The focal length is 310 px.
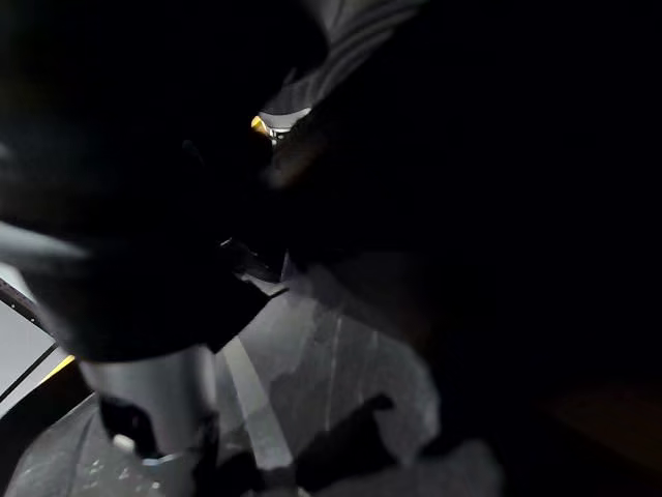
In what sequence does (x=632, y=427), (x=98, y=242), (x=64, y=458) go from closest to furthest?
(x=98, y=242) → (x=632, y=427) → (x=64, y=458)

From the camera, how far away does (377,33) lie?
0.446 ft

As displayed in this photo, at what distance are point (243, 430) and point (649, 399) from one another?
0.405 feet

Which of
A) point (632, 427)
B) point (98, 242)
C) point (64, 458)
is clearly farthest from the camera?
point (64, 458)

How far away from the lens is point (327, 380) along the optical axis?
0.124 meters

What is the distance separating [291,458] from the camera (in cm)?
11.0

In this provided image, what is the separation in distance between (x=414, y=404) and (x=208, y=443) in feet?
0.231

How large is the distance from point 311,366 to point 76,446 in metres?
0.086

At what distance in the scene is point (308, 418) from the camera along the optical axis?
0.389 ft

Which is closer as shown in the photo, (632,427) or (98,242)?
(98,242)

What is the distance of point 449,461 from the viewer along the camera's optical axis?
8.5 centimetres

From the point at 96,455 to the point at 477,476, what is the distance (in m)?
0.129

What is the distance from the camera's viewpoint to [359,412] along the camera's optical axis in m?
0.112

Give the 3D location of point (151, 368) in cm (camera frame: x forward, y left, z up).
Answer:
(7.4, 4.1, -2.5)

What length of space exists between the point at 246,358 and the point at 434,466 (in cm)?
8.2

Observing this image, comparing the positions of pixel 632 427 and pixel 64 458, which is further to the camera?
pixel 64 458

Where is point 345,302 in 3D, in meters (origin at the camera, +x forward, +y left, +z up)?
(0.130, -0.010, -0.017)

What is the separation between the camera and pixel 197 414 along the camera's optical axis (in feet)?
0.314

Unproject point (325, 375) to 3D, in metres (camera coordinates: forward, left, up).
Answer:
(0.125, -0.002, -0.046)

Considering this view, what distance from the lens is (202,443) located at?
101 mm

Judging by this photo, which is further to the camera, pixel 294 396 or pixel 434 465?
pixel 294 396

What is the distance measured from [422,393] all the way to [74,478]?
4.93 inches

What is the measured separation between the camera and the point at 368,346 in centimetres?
12.3
